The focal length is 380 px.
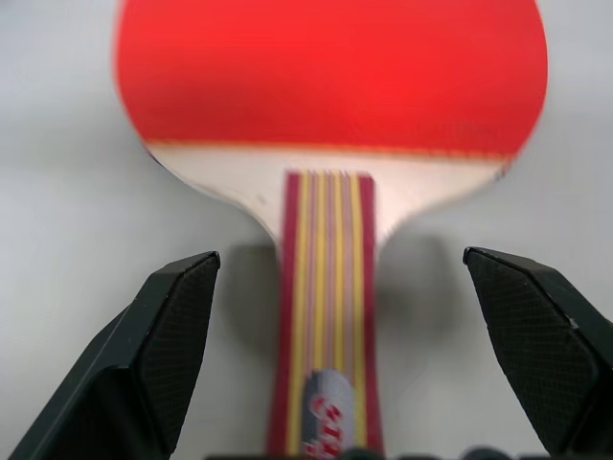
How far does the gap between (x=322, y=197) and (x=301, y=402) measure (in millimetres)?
55

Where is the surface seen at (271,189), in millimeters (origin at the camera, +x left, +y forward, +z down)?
(8, 109, -11)

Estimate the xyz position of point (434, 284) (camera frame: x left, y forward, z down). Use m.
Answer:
(-0.041, 0.115, 0.017)

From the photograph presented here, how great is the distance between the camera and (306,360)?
0.09 metres

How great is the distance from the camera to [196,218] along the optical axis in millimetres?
128

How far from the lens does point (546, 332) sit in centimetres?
7.0

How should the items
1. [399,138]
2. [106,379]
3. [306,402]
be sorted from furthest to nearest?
1. [399,138]
2. [306,402]
3. [106,379]

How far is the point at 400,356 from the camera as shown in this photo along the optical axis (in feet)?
0.35

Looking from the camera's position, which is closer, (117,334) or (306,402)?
(117,334)

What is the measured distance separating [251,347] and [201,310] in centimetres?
2.6

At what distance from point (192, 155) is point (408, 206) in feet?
0.22

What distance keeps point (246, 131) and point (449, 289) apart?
0.08 metres

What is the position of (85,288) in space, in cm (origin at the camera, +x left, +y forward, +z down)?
(6.8, 11.8, 1.9)

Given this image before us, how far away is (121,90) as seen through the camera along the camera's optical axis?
0.12 metres

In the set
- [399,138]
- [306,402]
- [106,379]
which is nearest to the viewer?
[106,379]

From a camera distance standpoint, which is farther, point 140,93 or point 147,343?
point 140,93

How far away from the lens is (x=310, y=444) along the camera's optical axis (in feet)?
0.28

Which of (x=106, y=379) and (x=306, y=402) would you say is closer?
(x=106, y=379)

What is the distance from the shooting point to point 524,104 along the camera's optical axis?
0.13 metres

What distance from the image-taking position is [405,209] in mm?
114

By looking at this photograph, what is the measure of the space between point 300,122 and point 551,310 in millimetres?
83

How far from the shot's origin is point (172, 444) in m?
0.07

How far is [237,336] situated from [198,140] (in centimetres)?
6.0
